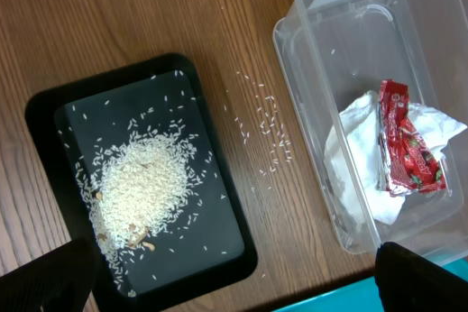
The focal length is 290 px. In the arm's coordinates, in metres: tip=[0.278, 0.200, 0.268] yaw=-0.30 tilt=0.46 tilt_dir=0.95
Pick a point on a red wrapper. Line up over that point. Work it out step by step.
Red wrapper: pixel (411, 172)
Where the gripper would land: (202, 173)
Error right in the picture ≈ 0.237 m
Error up in the picture ≈ 0.005 m
Picture right, in the arm's axes = (cos(yaw), sin(yaw)) = (cos(-0.30), sin(-0.30)) = (0.955, -0.296)
Picture up, in the arm's axes = (-sin(yaw), cos(yaw)) = (0.296, 0.955)
Move = error right × picture right + error up × picture up = 0.237 × (0.955, -0.296) + 0.005 × (0.296, 0.955) = (0.228, -0.065) m
New position = tip + move = (0.278, 0.200) + (0.228, -0.065) = (0.506, 0.135) m
Distance to move = √(0.228² + (-0.065)²) = 0.237 m
Lined up before the move (within 0.02 m)? 0.237 ≥ 0.02, so no
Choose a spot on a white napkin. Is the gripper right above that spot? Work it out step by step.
White napkin: pixel (437, 127)
Where the gripper would land: (202, 173)
Error right in the picture ≈ 0.277 m
Error up in the picture ≈ 0.058 m
Picture right, in the arm's axes = (cos(yaw), sin(yaw)) = (cos(-0.30), sin(-0.30)) = (0.955, -0.296)
Picture up, in the arm's axes = (-sin(yaw), cos(yaw)) = (0.296, 0.955)
Move = error right × picture right + error up × picture up = 0.277 × (0.955, -0.296) + 0.058 × (0.296, 0.955) = (0.282, -0.027) m
New position = tip + move = (0.278, 0.200) + (0.282, -0.027) = (0.560, 0.173) m
Distance to move = √(0.282² + (-0.027)²) = 0.283 m
Lined up (within 0.02 m)? 0.283 ≥ 0.02, so no
